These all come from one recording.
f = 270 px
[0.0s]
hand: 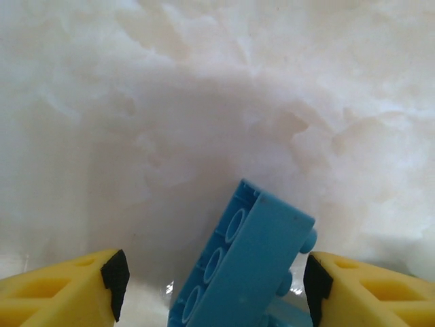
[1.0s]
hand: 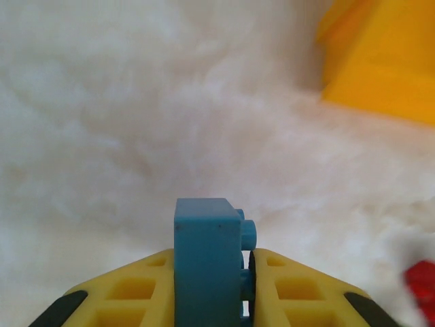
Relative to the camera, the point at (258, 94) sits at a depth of 172 millimetres.
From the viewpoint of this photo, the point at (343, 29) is 156 millimetres away.
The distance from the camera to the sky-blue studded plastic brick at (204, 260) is 70 millimetres.
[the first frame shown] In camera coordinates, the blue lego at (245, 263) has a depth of 77 millimetres.
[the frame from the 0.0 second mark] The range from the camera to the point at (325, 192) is 112 millimetres.
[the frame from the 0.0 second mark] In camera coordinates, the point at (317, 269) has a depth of 83 millimetres.
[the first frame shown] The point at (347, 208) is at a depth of 113 millimetres.
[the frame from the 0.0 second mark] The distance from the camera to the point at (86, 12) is 99 millimetres.
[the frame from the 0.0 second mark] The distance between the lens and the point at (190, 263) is 110 millimetres.
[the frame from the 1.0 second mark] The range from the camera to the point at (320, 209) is 170 millimetres.
